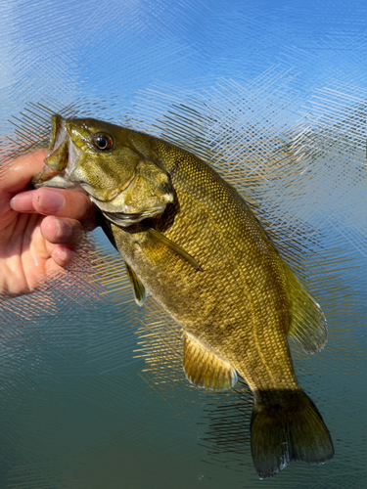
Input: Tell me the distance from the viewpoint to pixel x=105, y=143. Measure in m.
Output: From the viewpoint of this photo, pixel x=105, y=143 is 0.263 metres away.
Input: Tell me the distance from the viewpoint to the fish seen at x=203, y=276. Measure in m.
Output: From the viewpoint of this photo, the fish seen at x=203, y=276 is 0.273 metres away.
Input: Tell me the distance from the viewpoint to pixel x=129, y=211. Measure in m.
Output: From the viewpoint of this photo, pixel x=129, y=211 is 0.263 metres away.
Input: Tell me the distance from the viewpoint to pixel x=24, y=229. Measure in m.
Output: From the viewpoint of this photo, pixel x=24, y=229 is 0.403 metres away.
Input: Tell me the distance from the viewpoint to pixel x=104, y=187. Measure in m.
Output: From the viewpoint of this photo, pixel x=104, y=187 is 0.262 metres away.
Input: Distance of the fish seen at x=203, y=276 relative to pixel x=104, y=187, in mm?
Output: The fish seen at x=203, y=276 lies at a distance from pixel x=104, y=187 of about 84 millimetres.
